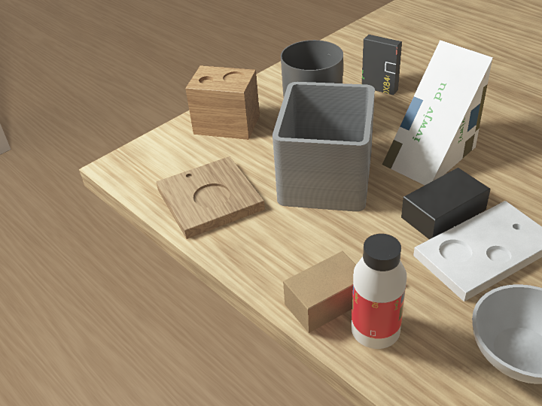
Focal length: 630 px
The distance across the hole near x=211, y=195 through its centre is 4 cm.
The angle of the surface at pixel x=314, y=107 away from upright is 0°.
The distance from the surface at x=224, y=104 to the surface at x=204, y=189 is 12 cm.
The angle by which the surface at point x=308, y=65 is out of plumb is 1°.
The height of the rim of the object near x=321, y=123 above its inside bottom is 8 cm.
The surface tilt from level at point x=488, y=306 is 70°.
